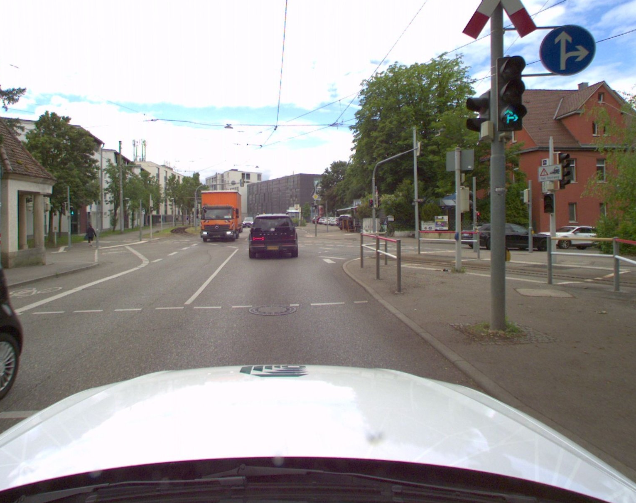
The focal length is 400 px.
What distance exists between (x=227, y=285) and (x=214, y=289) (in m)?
0.46

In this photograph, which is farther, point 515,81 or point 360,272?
point 360,272

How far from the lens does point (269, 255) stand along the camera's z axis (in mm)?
16460

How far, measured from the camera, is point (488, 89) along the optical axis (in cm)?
520

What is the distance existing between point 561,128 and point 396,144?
12.8 metres

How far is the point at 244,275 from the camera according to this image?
10.6m

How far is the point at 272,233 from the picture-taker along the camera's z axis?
47.1 feet

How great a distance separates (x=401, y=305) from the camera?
6689mm

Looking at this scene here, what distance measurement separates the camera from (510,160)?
3090 cm

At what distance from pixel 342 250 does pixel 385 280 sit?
34.1ft

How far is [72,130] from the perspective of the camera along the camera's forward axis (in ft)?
93.2

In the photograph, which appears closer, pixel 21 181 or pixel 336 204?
pixel 21 181

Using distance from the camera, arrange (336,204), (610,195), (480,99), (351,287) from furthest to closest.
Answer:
1. (336,204)
2. (610,195)
3. (351,287)
4. (480,99)

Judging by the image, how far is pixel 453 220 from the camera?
32.0 meters

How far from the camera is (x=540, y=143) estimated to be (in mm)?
32311

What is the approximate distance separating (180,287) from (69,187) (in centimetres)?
2375

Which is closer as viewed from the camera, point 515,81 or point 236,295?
point 515,81

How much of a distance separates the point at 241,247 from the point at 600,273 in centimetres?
1492

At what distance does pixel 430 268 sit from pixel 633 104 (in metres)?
14.6

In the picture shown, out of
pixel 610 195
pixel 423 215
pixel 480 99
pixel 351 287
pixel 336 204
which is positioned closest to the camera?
pixel 480 99

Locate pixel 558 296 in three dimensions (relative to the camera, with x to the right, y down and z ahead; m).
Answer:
(3.91, 0.70, 7.37)

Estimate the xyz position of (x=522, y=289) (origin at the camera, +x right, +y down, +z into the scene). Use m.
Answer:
(3.64, 0.64, 7.98)

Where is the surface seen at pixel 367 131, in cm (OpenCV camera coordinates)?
(527, -1318, 4478)
